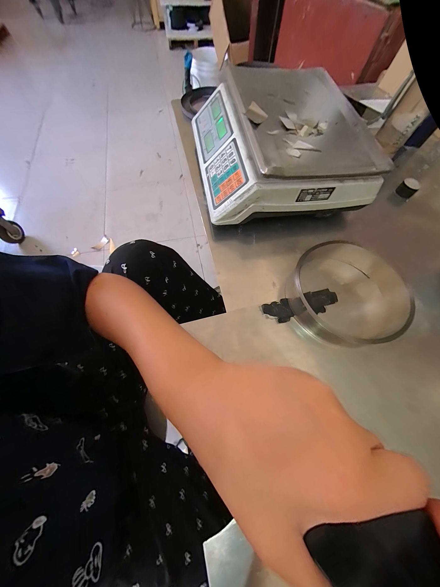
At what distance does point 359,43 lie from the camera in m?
0.642

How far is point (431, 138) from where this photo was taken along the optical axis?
0.545m

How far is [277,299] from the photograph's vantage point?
1.097 ft

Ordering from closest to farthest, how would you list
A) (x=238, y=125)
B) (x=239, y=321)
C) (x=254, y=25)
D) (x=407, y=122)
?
(x=239, y=321) → (x=238, y=125) → (x=407, y=122) → (x=254, y=25)

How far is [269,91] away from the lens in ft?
1.318

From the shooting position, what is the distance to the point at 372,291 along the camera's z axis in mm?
343

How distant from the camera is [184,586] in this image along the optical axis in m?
0.329

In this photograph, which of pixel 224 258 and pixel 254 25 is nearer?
pixel 224 258

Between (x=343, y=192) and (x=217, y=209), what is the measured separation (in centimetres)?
23.1

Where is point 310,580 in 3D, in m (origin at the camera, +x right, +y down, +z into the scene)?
(0.043, 0.135, 0.090)

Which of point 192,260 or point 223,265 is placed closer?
point 223,265

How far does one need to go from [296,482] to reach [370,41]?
116.5 cm

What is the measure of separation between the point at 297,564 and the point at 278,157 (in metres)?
0.408

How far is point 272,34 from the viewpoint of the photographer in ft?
3.858

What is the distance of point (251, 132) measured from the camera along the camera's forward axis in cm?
31.9

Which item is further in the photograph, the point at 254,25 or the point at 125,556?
the point at 254,25

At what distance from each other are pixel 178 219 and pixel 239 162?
3.748 ft

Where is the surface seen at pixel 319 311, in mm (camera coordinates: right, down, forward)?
(169, 31, 326)

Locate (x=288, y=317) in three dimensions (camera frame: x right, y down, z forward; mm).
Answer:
(115, 40, 321)

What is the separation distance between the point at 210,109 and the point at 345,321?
532 millimetres

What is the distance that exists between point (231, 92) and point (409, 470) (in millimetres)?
558

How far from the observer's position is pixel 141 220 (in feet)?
4.864

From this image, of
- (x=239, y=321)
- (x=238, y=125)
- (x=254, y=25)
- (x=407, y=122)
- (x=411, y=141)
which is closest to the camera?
(x=239, y=321)
